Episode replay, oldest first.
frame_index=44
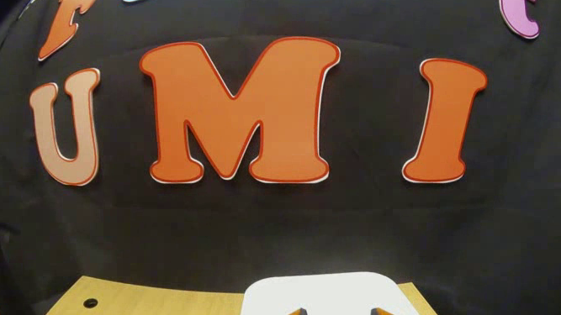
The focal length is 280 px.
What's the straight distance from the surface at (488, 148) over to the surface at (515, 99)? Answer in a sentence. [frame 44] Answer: The segment joining the surface at (488, 148) and the surface at (515, 99) has a length of 16.6 centimetres.
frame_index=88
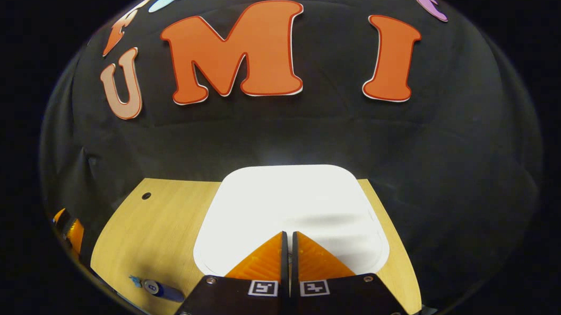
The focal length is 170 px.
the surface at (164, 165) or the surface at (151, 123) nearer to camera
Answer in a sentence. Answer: Comparing the surface at (164, 165) and the surface at (151, 123), the smaller distance from the camera belongs to the surface at (151, 123).
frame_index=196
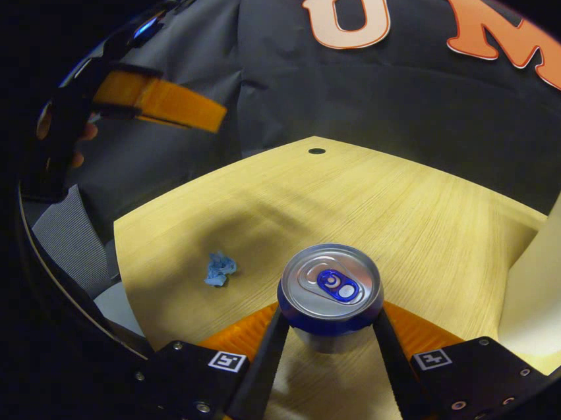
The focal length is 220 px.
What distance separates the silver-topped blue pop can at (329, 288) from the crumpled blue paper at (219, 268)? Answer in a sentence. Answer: The direct distance between the silver-topped blue pop can at (329, 288) and the crumpled blue paper at (219, 268) works out to 17.1 centimetres.
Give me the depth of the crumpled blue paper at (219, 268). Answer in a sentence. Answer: The crumpled blue paper at (219, 268) sits 23.3 centimetres from the camera.
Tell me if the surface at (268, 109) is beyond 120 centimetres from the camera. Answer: No
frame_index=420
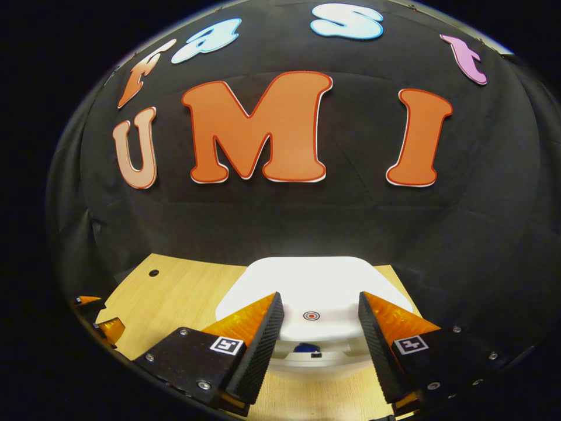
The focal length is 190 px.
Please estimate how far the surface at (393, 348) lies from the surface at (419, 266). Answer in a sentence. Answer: The surface at (419, 266) lies at a distance from the surface at (393, 348) of about 67.6 centimetres.
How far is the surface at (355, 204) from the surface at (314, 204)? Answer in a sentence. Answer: The vector from the surface at (355, 204) to the surface at (314, 204) has a length of 10.4 centimetres.
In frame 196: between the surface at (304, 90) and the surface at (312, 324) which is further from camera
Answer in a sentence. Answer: Of the surface at (304, 90) and the surface at (312, 324), the more distant from the viewpoint is the surface at (304, 90).
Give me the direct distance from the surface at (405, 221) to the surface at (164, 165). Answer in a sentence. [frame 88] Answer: The real-world distance between the surface at (405, 221) and the surface at (164, 165) is approximately 100.8 centimetres.
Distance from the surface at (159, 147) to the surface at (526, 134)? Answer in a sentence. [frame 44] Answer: The surface at (526, 134) and the surface at (159, 147) sit about 84.1 centimetres from each other.
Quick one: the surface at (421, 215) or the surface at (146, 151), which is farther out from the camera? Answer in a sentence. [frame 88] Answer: Of the surface at (146, 151) and the surface at (421, 215), the camera is farther from the surface at (146, 151).
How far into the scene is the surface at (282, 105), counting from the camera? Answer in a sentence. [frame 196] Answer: The surface at (282, 105) is at a depth of 56.3 centimetres.
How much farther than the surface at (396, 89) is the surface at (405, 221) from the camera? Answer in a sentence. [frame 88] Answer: The depth offset of the surface at (405, 221) relative to the surface at (396, 89) is 16.3 centimetres.
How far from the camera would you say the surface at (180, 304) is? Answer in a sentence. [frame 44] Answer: From the lens, the surface at (180, 304) is about 54.7 centimetres away.
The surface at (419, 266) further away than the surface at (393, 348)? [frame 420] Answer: Yes
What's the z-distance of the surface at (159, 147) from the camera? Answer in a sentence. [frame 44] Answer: Judging by eye, the surface at (159, 147) is 48.7 centimetres from the camera.
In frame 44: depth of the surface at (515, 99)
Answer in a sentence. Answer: The z-distance from the camera to the surface at (515, 99) is 44.7 centimetres.
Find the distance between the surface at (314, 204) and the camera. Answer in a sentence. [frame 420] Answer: The scene depth at the surface at (314, 204) is 45.4 centimetres.
